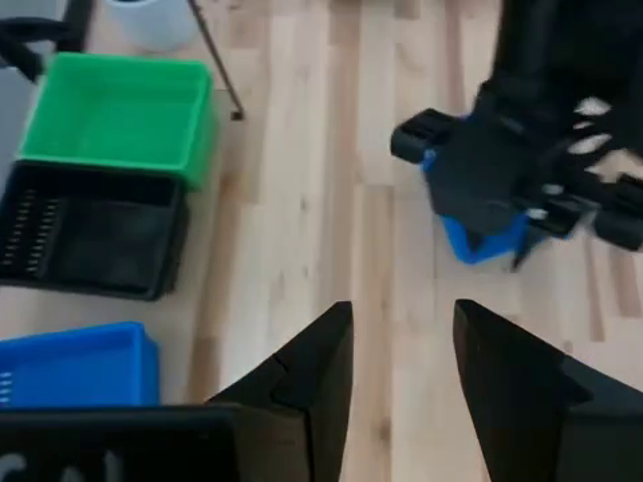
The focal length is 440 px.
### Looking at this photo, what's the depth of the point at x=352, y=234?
482 mm

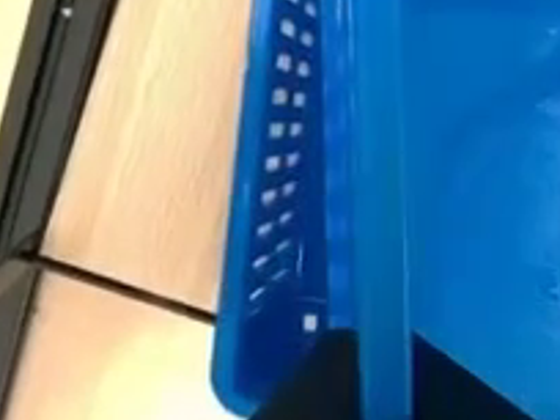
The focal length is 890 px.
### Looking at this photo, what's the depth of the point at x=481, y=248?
191 mm

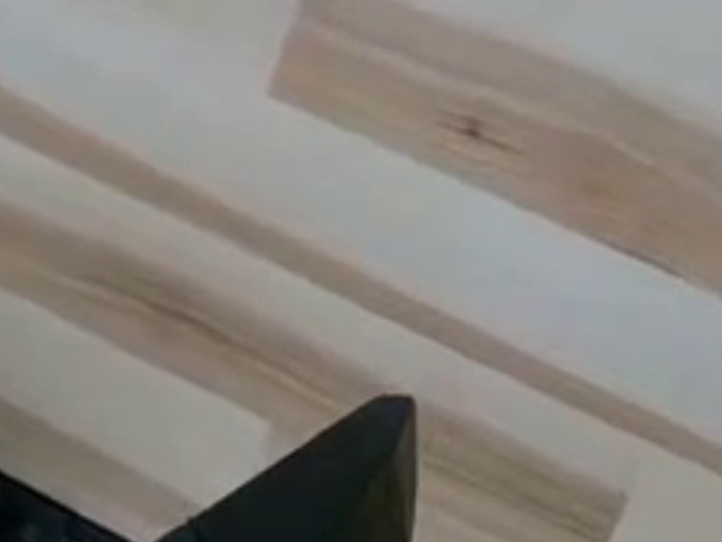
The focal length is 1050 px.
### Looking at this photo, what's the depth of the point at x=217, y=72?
310 mm

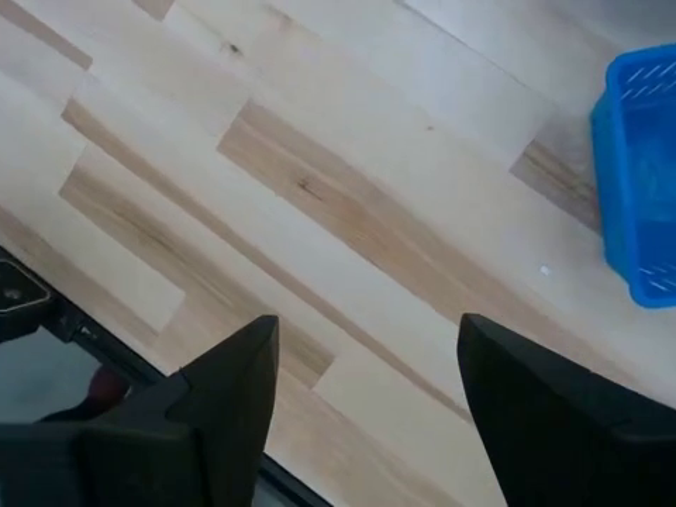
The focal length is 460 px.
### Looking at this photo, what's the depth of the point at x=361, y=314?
284 mm

